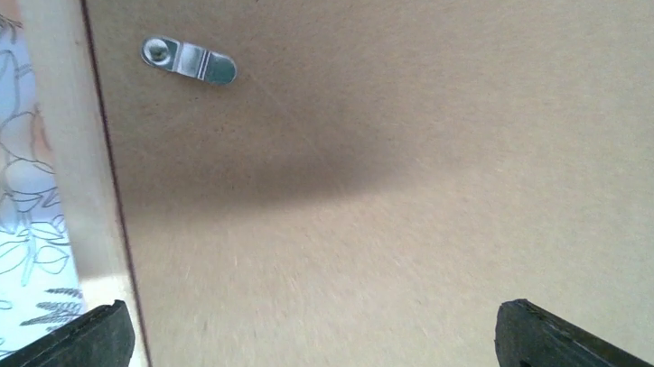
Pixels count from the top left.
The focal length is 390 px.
> How far left or right should I steer the arm to line up with the small metal clip? A rough figure will do.
Left 4 cm
> Seen from my wrist camera, is the small metal clip above or below my line, and how far? A rough figure will do.
Up 6 cm
> Question for the scene: gripper goes 3.3 cm ahead in its facing direction — is the small metal clip still beyond it?
Yep
